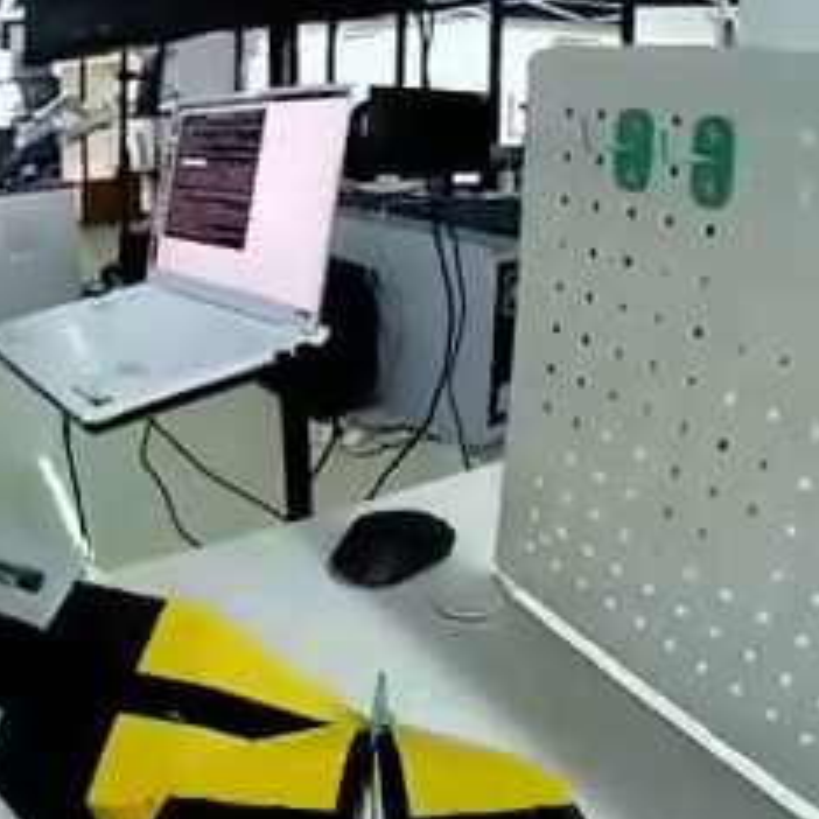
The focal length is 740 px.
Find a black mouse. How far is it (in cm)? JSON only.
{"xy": [383, 551], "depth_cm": 54.6}
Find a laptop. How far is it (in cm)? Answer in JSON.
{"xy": [253, 169], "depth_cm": 77.3}
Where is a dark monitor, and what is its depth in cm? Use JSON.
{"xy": [407, 131], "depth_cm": 275.2}
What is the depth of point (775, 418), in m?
0.31
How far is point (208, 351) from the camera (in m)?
0.69
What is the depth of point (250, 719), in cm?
12.6
